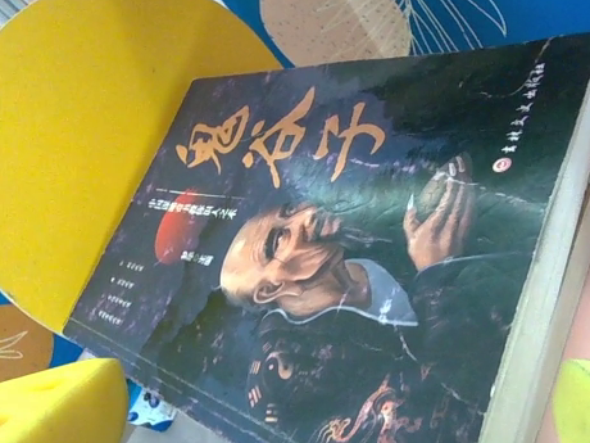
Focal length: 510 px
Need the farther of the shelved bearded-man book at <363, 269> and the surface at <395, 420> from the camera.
The shelved bearded-man book at <363, 269>
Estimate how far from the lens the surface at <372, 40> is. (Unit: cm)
48.6 cm
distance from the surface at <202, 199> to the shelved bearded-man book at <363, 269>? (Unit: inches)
4.1 in
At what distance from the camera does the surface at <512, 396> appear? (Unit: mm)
109 mm
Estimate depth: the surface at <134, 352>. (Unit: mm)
201 mm
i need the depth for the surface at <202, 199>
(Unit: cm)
22.8 cm
